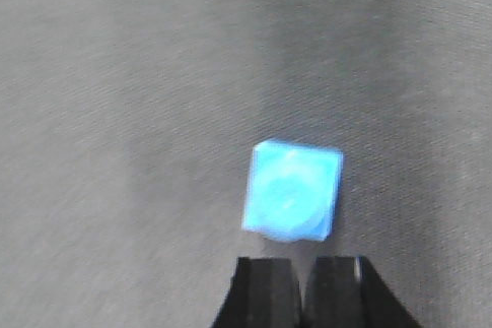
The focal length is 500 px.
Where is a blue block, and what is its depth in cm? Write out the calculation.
Pixel: (293, 191)
Edge pixels: (247, 185), (337, 199)
Size in pixels = sqrt((337 - 247)**2 + (199 - 185)**2) = 91 px
Physical size ~ 3.3 cm
Depth = focal length * physical size / size in pixels = 500 * 3.3 / 91 = 18.1 cm
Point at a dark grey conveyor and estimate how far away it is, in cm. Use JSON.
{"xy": [100, 84], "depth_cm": 21.5}
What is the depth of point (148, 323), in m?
0.222
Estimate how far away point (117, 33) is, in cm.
21.3
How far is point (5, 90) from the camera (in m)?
0.217
